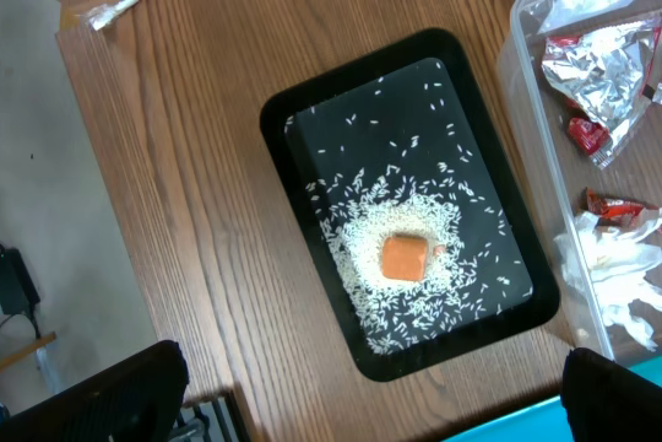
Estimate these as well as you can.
Q: what correction lines the end effector up with the black tray @ column 432, row 43? horizontal and vertical
A: 5.3 centimetres to the right / 5.9 centimetres up
Q: How far across, left or right, is the orange cube @ column 405, row 251 from the jaws?
A: 2.7 centimetres to the right
Q: Still short of the black tray @ column 432, row 43 after the jaws advance 82 centimetres straight ahead?
A: No
